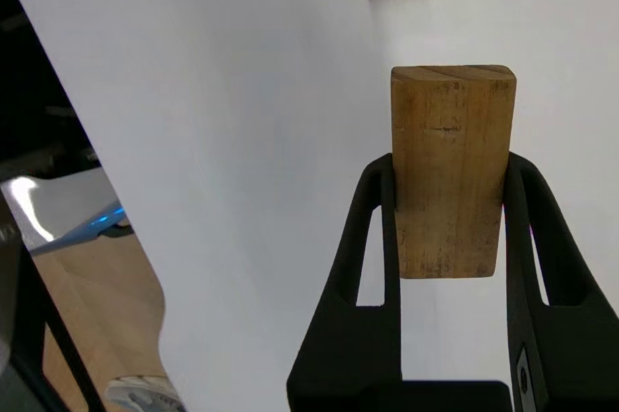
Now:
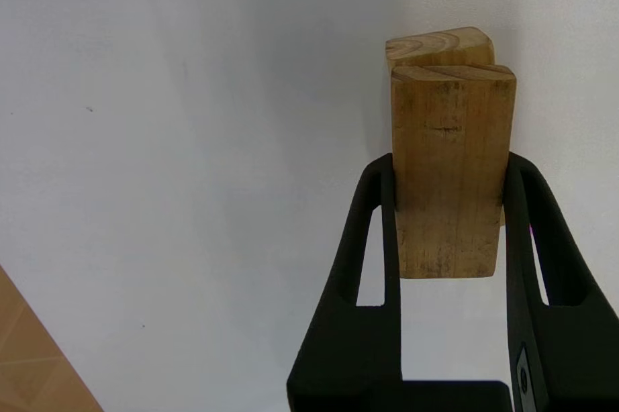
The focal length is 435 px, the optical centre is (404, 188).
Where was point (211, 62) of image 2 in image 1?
out of view
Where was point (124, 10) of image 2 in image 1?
out of view
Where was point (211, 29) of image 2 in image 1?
out of view
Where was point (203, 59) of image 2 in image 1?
out of view
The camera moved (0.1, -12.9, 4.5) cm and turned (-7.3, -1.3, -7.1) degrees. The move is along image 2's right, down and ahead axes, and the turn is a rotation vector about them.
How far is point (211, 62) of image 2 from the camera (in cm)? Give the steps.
Match in image 1: out of view, so can't triangulate
Depth by eye ~ 15.4 cm
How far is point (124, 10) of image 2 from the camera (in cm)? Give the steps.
Match in image 1: out of view, so can't triangulate
Depth by eye ~ 14.5 cm
